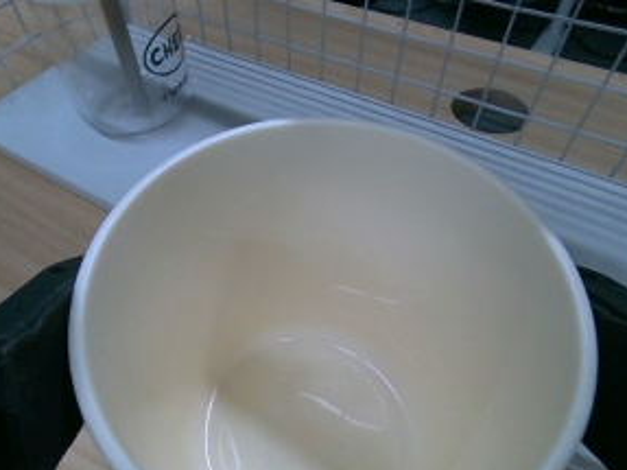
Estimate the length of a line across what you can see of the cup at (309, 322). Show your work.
Real size ≈ 7.9 cm
Edges: (71, 322), (593, 322)
Size in the image = 593 - 71 = 522 px
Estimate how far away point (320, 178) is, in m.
0.102
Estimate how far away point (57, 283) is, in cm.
7.8
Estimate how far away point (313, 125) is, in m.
0.096
